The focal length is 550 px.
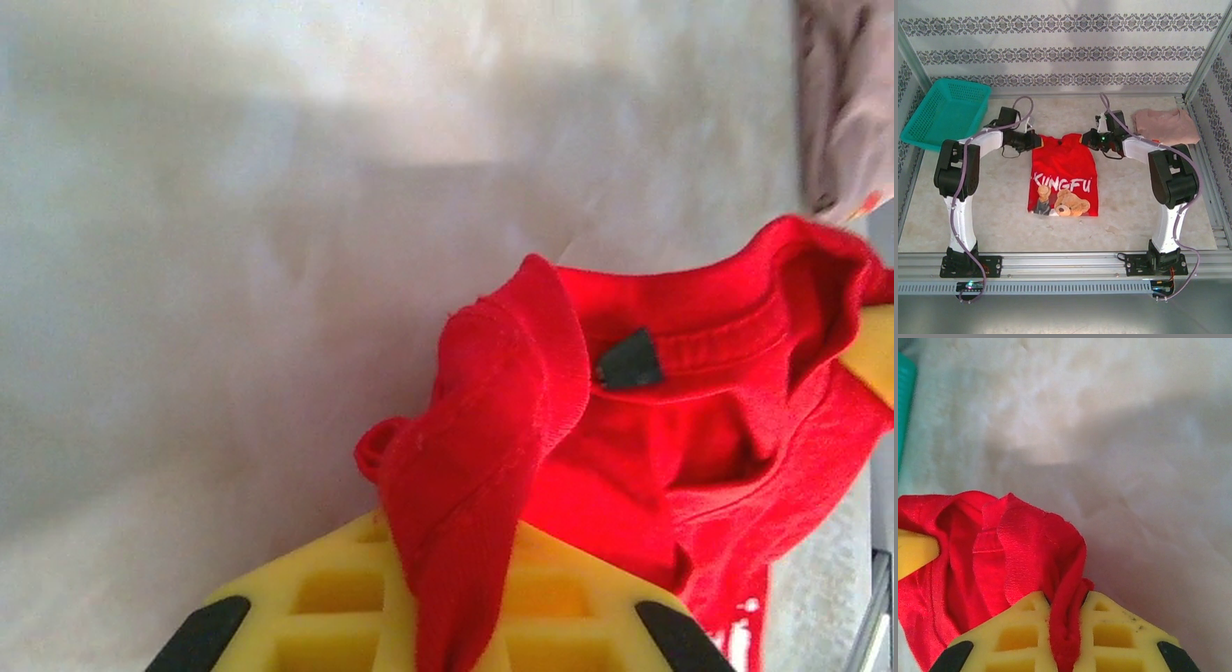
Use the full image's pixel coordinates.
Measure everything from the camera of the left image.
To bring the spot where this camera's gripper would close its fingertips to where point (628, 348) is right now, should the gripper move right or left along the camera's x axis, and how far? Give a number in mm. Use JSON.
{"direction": "right", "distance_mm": 42}

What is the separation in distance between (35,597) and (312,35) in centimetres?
12.6

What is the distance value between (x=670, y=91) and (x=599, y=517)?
0.204 meters

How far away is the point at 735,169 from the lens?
0.295 m

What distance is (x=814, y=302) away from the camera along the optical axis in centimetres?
15.8

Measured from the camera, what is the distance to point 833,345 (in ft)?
0.529

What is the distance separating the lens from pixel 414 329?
0.150 metres

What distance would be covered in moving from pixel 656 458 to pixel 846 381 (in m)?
0.084

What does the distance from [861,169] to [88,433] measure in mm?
454

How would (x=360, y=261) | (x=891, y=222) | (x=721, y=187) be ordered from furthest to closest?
(x=891, y=222), (x=721, y=187), (x=360, y=261)

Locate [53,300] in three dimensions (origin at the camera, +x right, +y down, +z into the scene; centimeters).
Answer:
(-6.7, -0.7, 9.5)

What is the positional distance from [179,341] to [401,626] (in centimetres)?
7.6

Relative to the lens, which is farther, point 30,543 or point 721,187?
point 721,187

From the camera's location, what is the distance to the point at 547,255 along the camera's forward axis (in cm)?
18.7

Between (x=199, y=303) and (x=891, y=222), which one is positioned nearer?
(x=199, y=303)

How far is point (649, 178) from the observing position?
0.232 meters

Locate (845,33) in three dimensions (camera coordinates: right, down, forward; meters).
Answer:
(0.252, -0.189, 0.337)

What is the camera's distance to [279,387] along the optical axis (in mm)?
124

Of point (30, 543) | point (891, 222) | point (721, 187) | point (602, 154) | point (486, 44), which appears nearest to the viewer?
point (30, 543)

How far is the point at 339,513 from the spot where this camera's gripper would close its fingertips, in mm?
50

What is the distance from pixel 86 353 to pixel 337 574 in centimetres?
6.4

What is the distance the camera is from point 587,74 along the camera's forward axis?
200 millimetres

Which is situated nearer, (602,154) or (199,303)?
(199,303)

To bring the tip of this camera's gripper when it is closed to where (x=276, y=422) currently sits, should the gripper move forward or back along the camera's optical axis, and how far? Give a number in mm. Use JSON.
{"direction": "forward", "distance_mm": 30}

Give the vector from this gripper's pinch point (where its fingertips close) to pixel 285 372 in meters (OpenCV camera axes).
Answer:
(-0.035, -0.027, 0.031)

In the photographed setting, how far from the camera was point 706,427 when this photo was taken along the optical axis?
0.145 meters

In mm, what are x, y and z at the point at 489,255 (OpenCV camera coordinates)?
(16, -26, 168)
